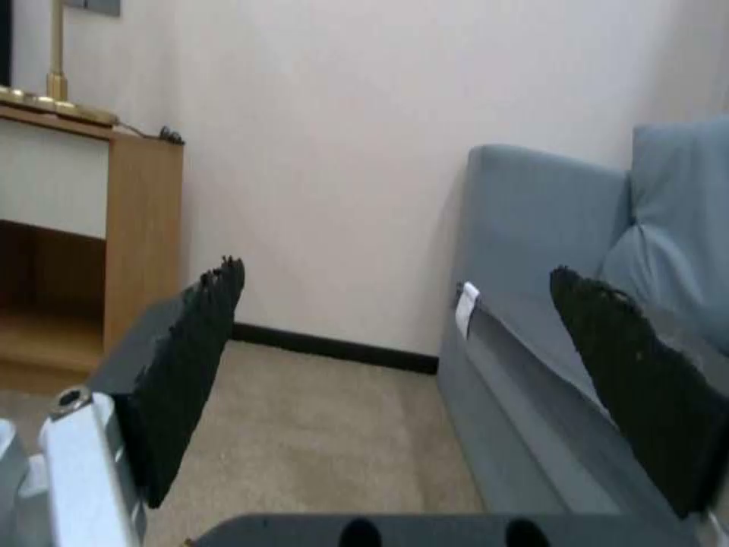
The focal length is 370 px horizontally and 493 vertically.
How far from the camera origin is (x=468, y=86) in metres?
1.135

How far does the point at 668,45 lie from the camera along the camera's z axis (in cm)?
115.4

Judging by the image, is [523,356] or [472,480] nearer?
[523,356]

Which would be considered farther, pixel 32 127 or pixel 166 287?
pixel 166 287

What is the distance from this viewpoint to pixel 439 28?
1.112m

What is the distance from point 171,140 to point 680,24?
1.527m

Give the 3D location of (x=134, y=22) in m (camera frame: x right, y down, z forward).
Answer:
(-0.666, -0.544, 1.055)

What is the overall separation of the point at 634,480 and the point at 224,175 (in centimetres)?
110.0

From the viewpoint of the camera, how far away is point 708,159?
86.7cm

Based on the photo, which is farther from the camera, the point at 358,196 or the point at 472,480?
the point at 358,196

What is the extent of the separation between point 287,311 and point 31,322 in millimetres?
635

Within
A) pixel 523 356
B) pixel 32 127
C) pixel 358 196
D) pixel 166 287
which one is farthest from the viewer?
pixel 358 196

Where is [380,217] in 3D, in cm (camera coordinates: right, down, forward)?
(4.6, -13.5, 117.4)

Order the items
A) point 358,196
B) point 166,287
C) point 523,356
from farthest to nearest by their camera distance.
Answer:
point 358,196, point 166,287, point 523,356

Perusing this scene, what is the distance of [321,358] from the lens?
1.201m

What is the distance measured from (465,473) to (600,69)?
3.313 feet

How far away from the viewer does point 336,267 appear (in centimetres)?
118.7

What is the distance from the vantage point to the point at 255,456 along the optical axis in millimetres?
772

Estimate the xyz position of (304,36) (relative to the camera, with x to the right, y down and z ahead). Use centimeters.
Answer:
(-18.2, -53.0, 109.2)

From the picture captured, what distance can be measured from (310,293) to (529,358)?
2.462ft

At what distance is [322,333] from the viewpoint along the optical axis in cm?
121.3

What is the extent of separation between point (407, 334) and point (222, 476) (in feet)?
2.243

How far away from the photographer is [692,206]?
0.858 meters
